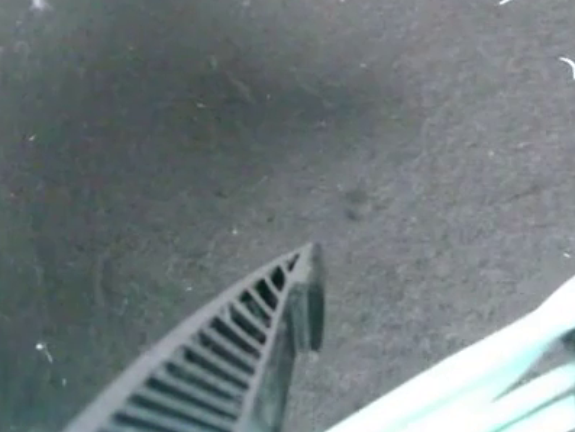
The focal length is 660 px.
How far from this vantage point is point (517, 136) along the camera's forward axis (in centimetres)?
21.1

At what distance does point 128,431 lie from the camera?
8.9cm

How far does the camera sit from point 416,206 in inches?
8.60

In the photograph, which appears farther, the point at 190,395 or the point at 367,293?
the point at 367,293

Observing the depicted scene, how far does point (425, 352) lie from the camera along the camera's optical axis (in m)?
0.22

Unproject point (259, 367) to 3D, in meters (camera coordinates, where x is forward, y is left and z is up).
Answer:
(0.103, 0.004, -0.023)

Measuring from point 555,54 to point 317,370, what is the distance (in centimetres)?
13.2

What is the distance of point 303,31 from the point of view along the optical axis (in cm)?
22.4

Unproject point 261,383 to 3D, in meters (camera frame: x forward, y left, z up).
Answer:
(0.101, 0.004, -0.025)

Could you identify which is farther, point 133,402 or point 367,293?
point 367,293

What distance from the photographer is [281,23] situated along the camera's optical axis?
225mm

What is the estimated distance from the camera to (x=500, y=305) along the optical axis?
0.21 meters

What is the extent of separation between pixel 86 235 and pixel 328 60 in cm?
10.5

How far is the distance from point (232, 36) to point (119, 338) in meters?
0.11

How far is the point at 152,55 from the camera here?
234 mm

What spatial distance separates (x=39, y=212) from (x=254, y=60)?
0.09 m
